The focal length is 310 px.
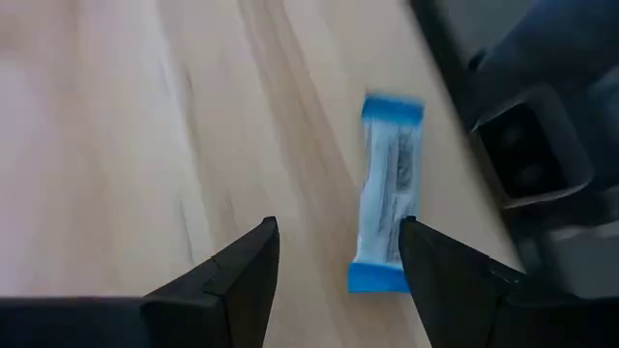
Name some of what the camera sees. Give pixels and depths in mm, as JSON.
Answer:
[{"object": "blue-and-white candy bar", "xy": [389, 209], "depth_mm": 148}]

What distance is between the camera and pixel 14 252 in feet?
0.46

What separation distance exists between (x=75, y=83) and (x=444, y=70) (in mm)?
200

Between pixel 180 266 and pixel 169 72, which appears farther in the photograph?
pixel 169 72

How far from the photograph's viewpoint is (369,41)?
18.1 cm

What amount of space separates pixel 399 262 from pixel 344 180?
0.157 feet

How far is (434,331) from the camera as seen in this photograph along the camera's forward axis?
83 millimetres

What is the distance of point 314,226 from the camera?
0.509ft

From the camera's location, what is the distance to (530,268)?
0.519 feet

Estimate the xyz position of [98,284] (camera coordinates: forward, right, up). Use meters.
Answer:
(0.141, -0.097, -0.049)

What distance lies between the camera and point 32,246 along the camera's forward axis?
14.2 cm

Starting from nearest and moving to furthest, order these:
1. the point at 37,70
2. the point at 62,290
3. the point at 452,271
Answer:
the point at 452,271, the point at 62,290, the point at 37,70

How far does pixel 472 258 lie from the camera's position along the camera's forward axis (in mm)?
75

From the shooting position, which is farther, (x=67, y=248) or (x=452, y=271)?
(x=67, y=248)

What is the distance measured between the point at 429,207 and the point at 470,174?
0.03 m

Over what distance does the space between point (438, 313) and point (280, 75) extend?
0.14 meters

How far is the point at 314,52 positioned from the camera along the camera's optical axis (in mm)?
176

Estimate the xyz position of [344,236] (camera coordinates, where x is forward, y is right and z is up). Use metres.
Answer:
(0.155, 0.016, -0.029)
